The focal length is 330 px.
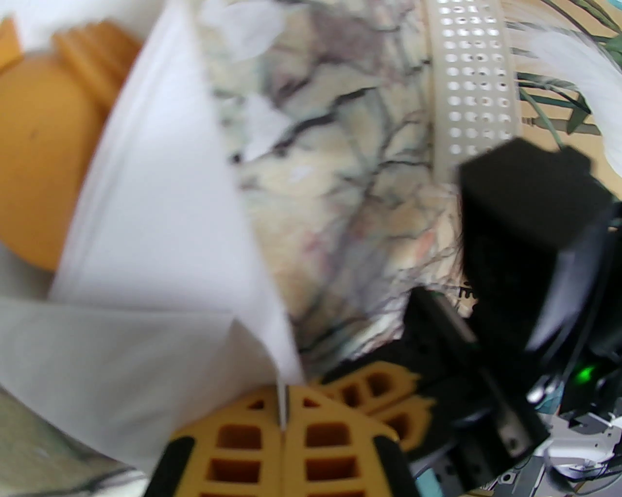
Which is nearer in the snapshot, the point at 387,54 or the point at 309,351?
the point at 309,351

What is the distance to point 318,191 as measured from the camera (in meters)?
0.127

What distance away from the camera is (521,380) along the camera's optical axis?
87mm

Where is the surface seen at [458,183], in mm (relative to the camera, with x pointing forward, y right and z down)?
(74, 45, -14)

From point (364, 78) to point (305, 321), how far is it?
0.399 ft

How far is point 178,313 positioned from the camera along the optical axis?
6.7 cm

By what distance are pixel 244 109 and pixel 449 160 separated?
0.713ft

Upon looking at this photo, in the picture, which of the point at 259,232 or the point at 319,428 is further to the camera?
the point at 259,232

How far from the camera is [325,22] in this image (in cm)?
11.6

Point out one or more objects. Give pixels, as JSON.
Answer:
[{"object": "utensils", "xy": [39, 159]}, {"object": "napkin", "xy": [161, 218]}]

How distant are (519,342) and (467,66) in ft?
0.836

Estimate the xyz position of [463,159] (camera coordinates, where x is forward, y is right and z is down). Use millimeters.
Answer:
(234, 151, -66)

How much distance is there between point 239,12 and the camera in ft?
0.271

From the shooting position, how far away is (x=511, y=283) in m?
0.063

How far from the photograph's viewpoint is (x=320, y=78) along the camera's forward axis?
0.119 meters

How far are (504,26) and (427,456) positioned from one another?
0.319m

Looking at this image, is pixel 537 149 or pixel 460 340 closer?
pixel 537 149

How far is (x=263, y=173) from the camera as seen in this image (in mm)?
103
